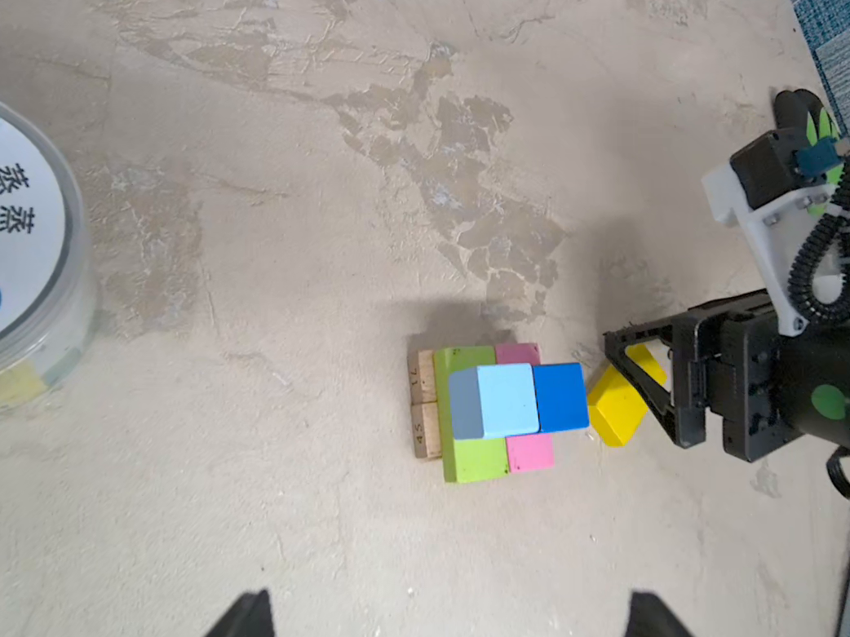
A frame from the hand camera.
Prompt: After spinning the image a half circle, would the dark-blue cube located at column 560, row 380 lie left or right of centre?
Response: Left

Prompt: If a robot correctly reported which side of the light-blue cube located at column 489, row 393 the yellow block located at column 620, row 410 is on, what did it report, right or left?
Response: Right

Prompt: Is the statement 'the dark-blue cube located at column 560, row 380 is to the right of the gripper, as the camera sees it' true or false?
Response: True

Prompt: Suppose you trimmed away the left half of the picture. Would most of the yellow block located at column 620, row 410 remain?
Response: Yes

